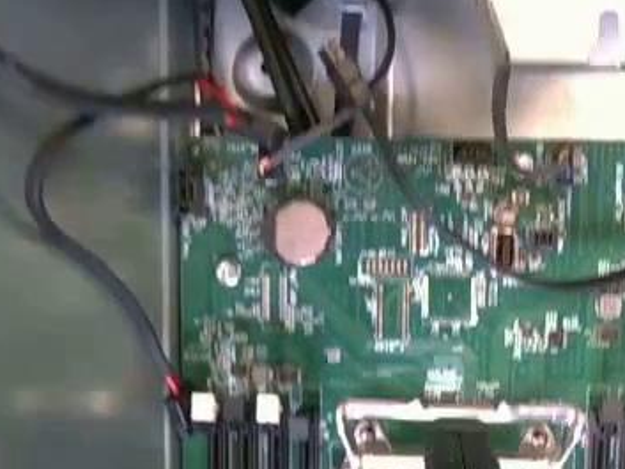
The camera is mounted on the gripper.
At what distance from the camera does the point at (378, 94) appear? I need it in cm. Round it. 24
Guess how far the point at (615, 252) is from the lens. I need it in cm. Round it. 21
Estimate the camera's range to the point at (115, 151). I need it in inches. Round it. 8
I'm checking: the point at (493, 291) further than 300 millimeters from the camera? No
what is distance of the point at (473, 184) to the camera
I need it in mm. 219
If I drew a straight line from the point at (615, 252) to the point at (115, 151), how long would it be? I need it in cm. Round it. 15
